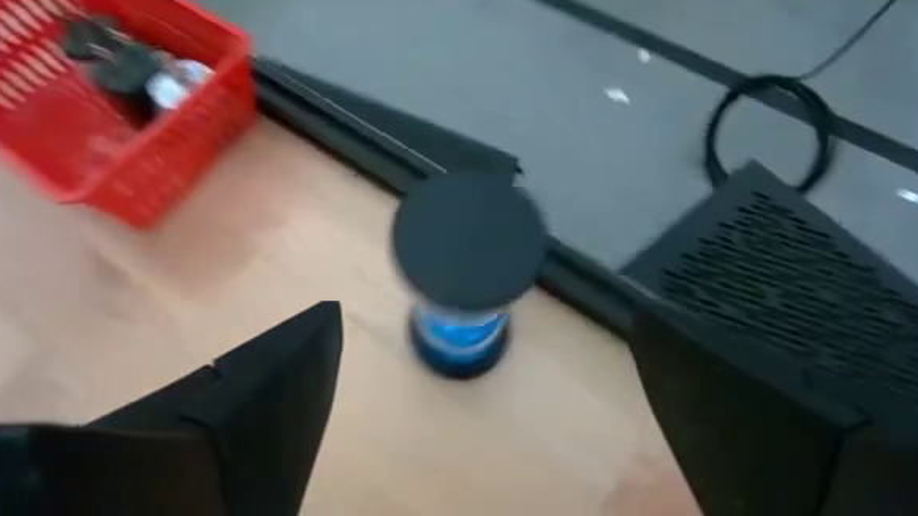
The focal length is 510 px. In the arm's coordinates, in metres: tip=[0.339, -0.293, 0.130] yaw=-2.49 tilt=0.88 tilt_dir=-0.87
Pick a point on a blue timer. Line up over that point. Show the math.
Blue timer: pixel (464, 285)
Going straight down, the gripper lands at: (479, 421)
Offset right in the image ≈ -0.005 m
Offset up in the image ≈ 0.020 m
Image right, in the arm's axes = (cos(yaw), sin(yaw)) = (cos(-2.49), sin(-2.49)) = (-0.795, -0.606)
Image up, in the arm's axes = (-sin(yaw), cos(yaw)) = (0.606, -0.795)
Move = offset right · image right + offset up · image up = -0.005 · (-0.795, -0.606) + 0.020 · (0.606, -0.795) = (0.016, -0.013) m
New position = tip + move = (0.339, -0.293) + (0.016, -0.013) = (0.355, -0.306) m
Distance to move = √(0.016² + (-0.013)²) = 0.021 m
Already lined up (within 0.02 m)? 0.021 ≥ 0.02, so no
